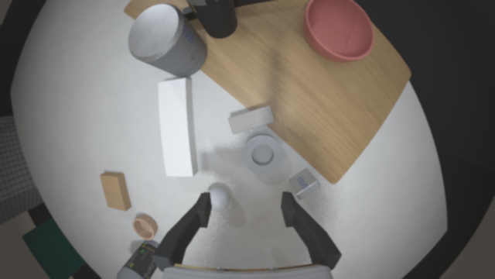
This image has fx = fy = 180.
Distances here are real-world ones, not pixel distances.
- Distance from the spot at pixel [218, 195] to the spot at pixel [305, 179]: 13cm
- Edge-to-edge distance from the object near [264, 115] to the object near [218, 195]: 9cm
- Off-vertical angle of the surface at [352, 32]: 32°
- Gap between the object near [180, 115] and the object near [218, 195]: 3cm
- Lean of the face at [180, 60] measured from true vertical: 0°
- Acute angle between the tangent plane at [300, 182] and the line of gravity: 0°
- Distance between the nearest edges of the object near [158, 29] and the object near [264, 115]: 9cm
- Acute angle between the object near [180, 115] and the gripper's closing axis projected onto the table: 87°
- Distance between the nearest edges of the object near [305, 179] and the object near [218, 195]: 10cm
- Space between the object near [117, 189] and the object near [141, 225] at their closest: 2cm
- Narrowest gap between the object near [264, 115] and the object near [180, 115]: 6cm
